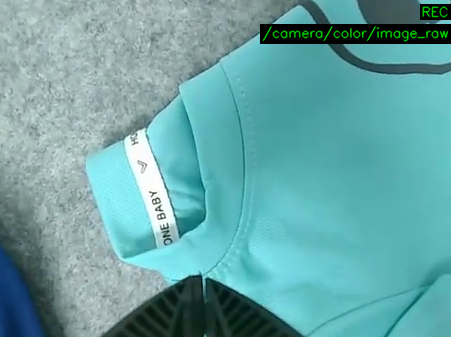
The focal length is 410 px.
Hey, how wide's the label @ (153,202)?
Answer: 0.010m.
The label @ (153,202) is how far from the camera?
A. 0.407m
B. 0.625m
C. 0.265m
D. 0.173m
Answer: D. 0.173m
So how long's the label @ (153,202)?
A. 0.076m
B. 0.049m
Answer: B. 0.049m
